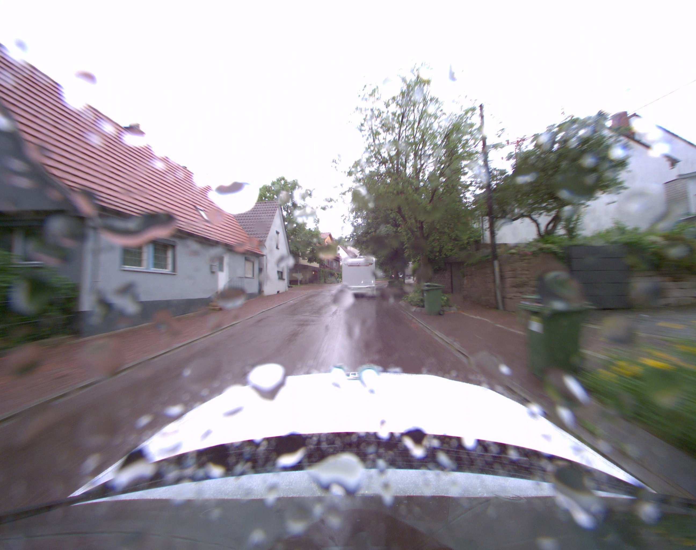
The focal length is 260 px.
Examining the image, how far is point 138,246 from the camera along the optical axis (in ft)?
26.6

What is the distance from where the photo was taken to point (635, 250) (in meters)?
9.25

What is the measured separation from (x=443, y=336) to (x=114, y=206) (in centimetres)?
924

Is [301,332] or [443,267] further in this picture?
[443,267]

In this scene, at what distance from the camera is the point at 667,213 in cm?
1449

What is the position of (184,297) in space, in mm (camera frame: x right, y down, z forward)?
(-6340, 893, 9788)

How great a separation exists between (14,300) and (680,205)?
26.3 metres

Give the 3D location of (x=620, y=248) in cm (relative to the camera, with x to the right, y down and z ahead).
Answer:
(938, -87, 914)

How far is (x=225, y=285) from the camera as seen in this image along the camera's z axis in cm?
1137

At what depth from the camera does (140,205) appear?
848 centimetres

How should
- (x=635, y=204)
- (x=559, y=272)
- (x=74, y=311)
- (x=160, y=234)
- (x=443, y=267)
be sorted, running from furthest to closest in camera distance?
(x=443, y=267) > (x=635, y=204) > (x=559, y=272) > (x=160, y=234) > (x=74, y=311)

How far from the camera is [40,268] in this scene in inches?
252

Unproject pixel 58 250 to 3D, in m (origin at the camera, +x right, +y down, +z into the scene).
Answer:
(-7.35, -0.56, 6.51)

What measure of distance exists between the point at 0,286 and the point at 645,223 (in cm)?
2510

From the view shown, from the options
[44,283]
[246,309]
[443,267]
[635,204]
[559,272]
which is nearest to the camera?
[44,283]

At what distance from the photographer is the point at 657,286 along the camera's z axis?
925 centimetres

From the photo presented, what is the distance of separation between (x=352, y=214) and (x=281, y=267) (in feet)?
38.7

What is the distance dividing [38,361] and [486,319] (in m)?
10.7

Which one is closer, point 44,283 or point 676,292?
point 44,283

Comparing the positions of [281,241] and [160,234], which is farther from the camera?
[281,241]

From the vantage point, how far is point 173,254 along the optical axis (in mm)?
9393

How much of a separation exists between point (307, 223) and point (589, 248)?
112ft

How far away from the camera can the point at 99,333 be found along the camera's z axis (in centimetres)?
666
